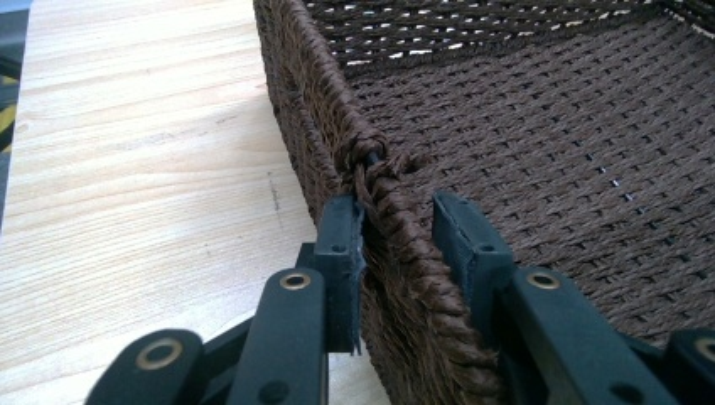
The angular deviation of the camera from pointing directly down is 31 deg.
